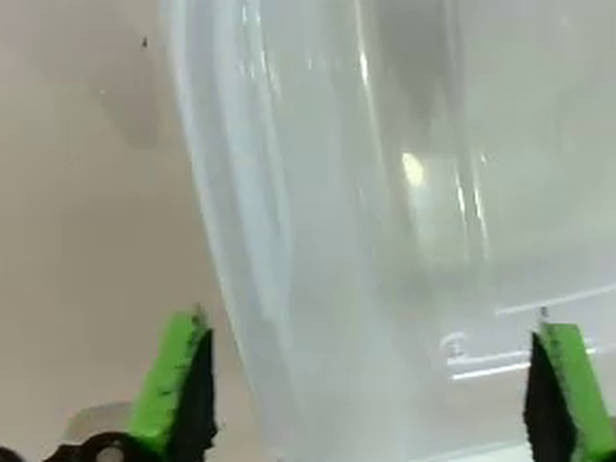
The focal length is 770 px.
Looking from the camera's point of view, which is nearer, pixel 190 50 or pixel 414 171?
pixel 190 50

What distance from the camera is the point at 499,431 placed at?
0.253m

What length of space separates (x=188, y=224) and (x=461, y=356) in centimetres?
9.4

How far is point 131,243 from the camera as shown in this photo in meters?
0.204

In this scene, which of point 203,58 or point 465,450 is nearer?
point 203,58

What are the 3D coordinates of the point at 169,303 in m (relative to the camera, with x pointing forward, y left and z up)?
(0.215, 0.039, -0.021)

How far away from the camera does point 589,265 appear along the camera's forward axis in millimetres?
218

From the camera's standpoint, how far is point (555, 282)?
22.1cm

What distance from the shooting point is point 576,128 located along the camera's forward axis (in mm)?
195

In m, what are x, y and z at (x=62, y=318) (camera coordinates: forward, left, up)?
(0.215, 0.071, -0.026)

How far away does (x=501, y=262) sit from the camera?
0.215 meters

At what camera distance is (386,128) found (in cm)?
19.0

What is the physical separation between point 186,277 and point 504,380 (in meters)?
0.106

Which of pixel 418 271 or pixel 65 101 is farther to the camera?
pixel 418 271

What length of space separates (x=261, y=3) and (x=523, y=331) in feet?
0.417

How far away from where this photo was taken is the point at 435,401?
0.242 metres

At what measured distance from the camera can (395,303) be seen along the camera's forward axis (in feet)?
0.721

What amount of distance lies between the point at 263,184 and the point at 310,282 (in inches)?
1.32

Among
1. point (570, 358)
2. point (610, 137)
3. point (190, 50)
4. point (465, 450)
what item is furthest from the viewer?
point (465, 450)

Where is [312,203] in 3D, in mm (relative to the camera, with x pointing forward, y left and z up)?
(200, -1, 7)

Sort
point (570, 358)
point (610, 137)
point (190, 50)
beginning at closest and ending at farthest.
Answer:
point (570, 358) → point (190, 50) → point (610, 137)

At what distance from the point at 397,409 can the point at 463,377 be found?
0.077ft
